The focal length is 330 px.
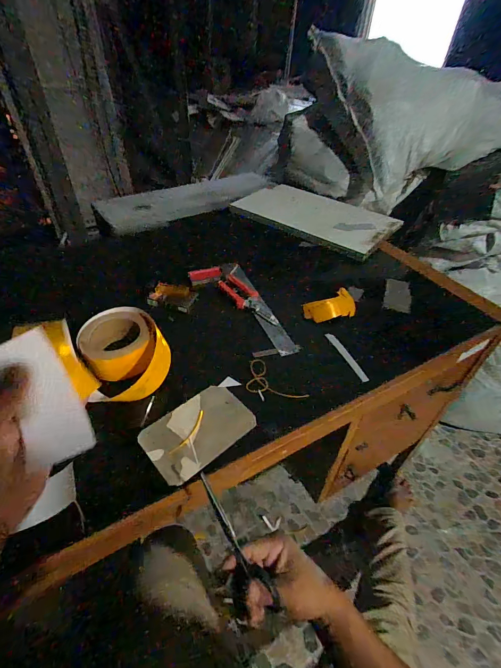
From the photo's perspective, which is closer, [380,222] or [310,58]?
[380,222]

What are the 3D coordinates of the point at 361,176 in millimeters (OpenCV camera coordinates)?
(348, -493, 1047)

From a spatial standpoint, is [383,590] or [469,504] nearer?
[383,590]

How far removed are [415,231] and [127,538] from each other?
52.39 inches

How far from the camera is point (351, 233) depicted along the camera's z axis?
3.107 ft

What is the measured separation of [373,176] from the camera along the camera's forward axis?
102.2 centimetres

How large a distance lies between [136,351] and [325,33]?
1.08m

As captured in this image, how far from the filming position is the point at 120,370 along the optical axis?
0.54 m

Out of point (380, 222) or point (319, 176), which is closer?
point (380, 222)

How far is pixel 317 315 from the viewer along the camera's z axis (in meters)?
0.68

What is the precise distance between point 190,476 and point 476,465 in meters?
1.36

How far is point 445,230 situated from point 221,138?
844 mm

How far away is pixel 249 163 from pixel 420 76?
1.895ft

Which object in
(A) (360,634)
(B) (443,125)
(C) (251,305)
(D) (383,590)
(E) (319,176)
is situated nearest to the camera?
(A) (360,634)

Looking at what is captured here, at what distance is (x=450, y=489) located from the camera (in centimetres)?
117.5

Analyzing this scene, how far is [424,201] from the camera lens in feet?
4.04

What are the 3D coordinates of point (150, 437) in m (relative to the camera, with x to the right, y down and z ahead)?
(-0.142, 0.146, 0.472)

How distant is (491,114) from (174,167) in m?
1.09

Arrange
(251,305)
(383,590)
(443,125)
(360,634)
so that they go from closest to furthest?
1. (360,634)
2. (251,305)
3. (383,590)
4. (443,125)

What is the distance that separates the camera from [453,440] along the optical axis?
1.34m

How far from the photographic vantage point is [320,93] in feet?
3.42

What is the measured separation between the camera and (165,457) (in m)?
0.45

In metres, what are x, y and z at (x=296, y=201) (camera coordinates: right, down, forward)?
(0.145, -0.417, 1.051)
